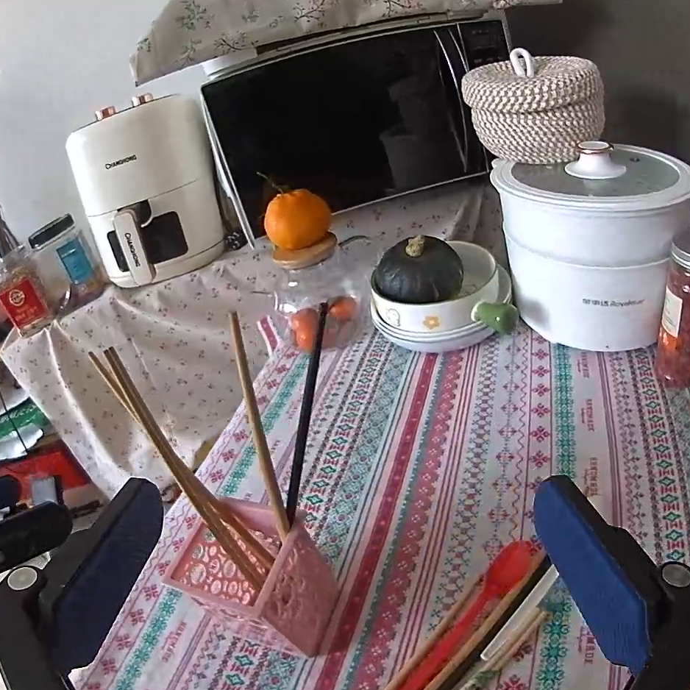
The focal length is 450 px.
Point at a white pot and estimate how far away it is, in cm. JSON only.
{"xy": [598, 252], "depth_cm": 35.6}
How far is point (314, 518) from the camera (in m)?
0.376
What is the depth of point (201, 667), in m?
0.272
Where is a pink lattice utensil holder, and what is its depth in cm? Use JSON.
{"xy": [274, 580], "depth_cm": 22.8}
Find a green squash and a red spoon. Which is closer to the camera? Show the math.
Green squash: pixel (421, 283), depth ≈ 47.6 cm
Red spoon: pixel (463, 630), depth ≈ 25.6 cm
Comparison: 25.6 < 47.6
Answer: red spoon
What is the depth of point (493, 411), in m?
0.418
